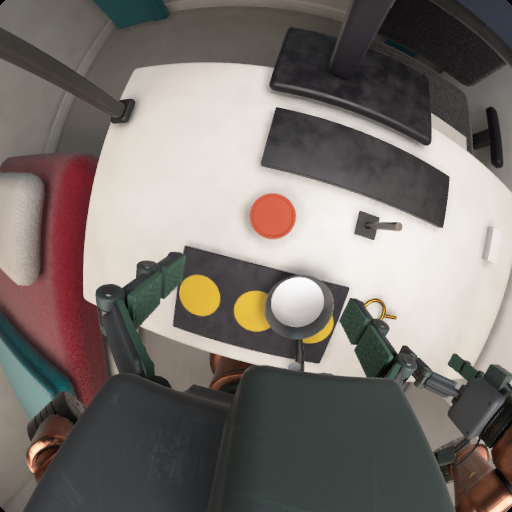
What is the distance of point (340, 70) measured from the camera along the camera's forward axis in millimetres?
327

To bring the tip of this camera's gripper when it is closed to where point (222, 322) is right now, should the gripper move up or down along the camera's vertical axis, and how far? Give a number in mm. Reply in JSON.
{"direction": "down", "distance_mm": 134}

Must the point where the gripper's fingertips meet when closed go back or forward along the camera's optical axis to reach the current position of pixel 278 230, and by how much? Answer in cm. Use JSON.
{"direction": "forward", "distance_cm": 24.8}

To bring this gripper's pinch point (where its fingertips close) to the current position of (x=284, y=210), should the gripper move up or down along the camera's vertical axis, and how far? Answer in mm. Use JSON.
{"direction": "up", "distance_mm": 116}

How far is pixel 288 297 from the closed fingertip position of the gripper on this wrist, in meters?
0.320

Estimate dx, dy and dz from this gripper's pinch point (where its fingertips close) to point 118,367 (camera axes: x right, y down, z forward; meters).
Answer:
(-0.062, 0.016, -0.106)

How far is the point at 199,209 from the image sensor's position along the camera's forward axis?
1.573ft

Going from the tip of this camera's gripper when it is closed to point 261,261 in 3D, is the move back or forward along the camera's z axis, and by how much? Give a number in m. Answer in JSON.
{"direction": "forward", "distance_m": 0.316}

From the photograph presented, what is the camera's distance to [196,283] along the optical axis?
49.2 centimetres

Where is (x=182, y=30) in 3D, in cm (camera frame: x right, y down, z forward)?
(-61.2, -187.8, 100.8)

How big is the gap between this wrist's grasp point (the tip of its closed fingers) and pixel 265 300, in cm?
32.4

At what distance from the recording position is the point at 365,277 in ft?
1.550

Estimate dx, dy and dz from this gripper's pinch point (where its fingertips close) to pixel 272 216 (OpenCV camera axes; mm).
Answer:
(23, -105, 245)

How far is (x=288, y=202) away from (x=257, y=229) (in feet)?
0.264

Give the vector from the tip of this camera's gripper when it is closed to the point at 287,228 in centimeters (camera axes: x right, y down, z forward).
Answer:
(5.3, -8.1, 24.6)

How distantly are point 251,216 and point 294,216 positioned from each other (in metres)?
0.084

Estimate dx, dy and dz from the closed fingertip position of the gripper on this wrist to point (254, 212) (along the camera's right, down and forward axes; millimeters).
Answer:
(-12, -113, 247)

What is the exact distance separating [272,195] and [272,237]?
8.2cm

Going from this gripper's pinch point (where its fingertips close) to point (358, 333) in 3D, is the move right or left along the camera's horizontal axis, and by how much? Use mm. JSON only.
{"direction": "right", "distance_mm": 66}

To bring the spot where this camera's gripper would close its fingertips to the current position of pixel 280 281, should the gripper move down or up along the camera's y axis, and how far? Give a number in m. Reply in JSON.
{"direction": "down", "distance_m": 0.024}
